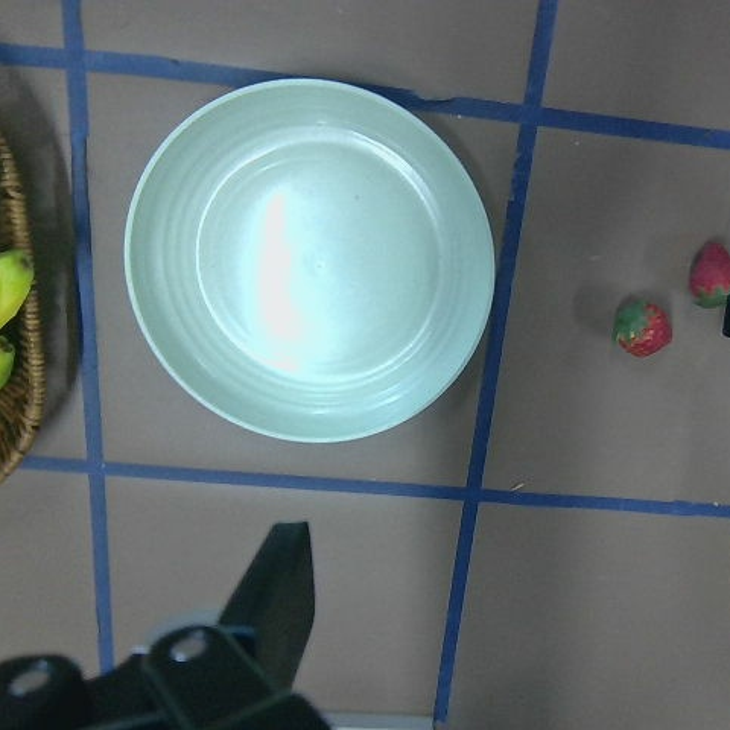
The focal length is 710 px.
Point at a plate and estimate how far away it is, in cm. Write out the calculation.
Position in the image: (311, 262)
Edge pixels: (125, 260), (493, 260)
Size in the image = 493 - 125 = 368 px
Real size ≈ 19.6 cm
Depth = focal length × real size / size in the image = 710 × 19.6 / 368 = 37.8 cm
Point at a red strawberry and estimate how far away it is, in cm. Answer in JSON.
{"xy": [715, 272], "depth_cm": 40.2}
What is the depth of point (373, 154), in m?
0.381
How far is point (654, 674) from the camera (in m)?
0.536
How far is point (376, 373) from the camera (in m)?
0.423
